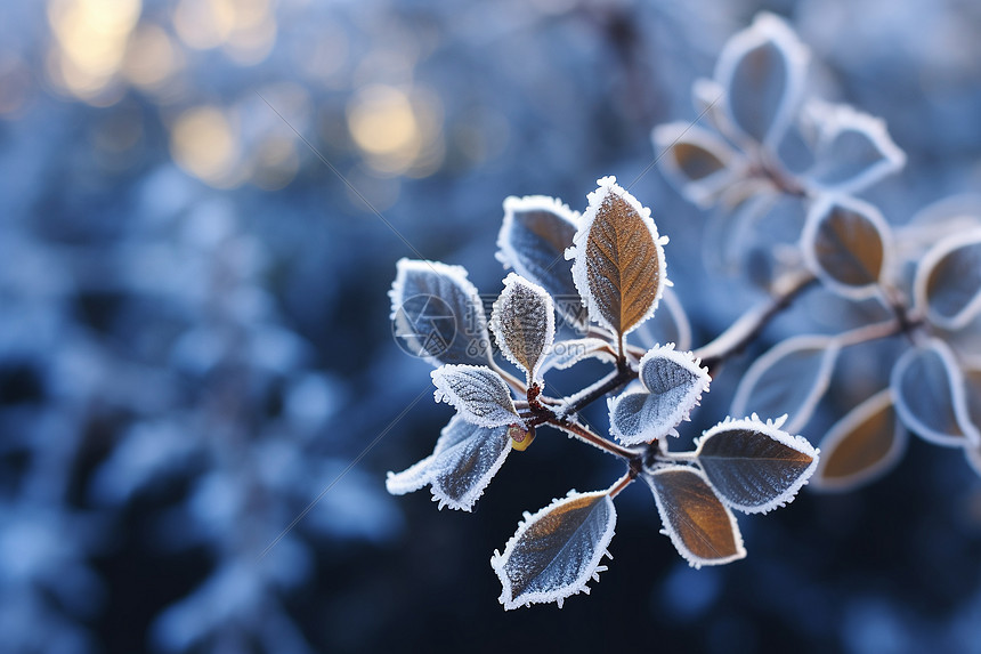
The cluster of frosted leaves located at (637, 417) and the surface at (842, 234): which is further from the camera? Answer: the surface at (842, 234)
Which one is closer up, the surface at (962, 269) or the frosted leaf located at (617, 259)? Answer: the frosted leaf located at (617, 259)
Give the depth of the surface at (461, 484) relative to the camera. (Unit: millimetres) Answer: 155 mm
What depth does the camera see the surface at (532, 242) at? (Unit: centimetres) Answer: 18.8 cm
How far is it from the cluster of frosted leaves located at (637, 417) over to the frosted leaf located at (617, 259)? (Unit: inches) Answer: 1.1 in
